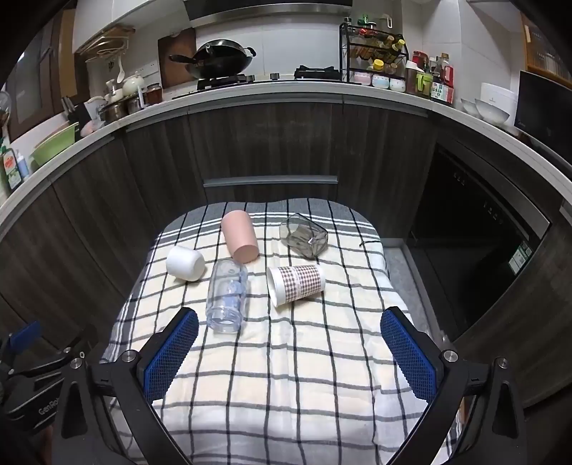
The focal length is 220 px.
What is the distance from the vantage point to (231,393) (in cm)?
26.7

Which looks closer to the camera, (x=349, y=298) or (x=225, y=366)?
(x=225, y=366)

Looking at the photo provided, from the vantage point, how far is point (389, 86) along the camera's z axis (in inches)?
30.16

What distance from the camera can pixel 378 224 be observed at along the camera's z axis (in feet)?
3.326

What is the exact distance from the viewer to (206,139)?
2.476ft

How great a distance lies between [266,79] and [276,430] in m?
1.453

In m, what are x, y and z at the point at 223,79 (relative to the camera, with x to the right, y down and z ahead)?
(-0.290, -0.736, 0.745)

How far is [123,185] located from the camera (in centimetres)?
77.8

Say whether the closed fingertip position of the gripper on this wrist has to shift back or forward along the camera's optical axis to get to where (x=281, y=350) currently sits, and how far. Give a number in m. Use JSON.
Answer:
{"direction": "forward", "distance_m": 0.193}

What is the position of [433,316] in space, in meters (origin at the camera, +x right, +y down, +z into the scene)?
(0.595, 0.290, 0.730)

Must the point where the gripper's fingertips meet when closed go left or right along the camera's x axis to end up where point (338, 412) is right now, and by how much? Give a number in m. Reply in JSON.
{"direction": "right", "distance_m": 0.069}

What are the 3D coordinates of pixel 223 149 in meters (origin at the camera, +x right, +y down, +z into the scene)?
(-0.257, -0.378, 0.786)

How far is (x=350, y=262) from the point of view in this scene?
0.455 metres

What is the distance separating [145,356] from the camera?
65mm

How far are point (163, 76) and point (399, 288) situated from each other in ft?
5.994

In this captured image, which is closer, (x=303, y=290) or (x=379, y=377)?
(x=379, y=377)

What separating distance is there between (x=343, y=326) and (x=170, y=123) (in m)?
0.911

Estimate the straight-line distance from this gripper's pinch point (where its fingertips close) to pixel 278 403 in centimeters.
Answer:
22.9

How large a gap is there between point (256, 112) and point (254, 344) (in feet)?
2.404

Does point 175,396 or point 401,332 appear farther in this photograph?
point 175,396

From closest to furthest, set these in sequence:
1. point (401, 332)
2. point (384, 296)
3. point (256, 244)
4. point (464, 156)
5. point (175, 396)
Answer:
1. point (401, 332)
2. point (175, 396)
3. point (384, 296)
4. point (256, 244)
5. point (464, 156)

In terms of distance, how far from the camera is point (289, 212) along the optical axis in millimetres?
597

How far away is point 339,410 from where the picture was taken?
24.4 cm

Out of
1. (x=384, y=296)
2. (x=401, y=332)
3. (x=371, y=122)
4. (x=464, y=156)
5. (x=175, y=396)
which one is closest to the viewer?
(x=401, y=332)

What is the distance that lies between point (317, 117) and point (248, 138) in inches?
10.68

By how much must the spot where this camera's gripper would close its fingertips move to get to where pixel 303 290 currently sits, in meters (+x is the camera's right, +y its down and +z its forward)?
(0.023, 0.039, 0.233)

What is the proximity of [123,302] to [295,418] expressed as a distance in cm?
95.1
